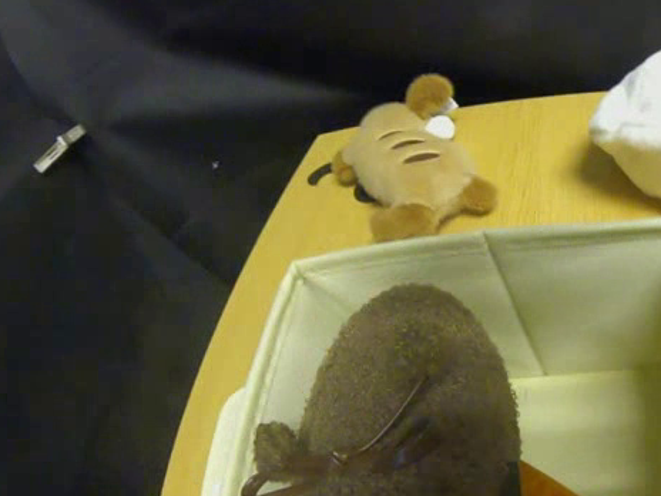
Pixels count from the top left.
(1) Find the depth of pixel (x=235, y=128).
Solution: 77cm
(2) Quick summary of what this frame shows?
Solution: A fuzzy brown item with a dark cord sits in a pale fabric bin on a wooden table, with a tan striped plush and a white item behind it and black fabric to the left.
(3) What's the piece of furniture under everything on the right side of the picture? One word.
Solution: Table
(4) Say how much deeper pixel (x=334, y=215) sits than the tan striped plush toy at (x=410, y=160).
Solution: 11cm
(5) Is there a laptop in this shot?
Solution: No, there's no laptop in view.
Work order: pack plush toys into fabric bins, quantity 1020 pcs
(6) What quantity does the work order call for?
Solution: 1020 pcs
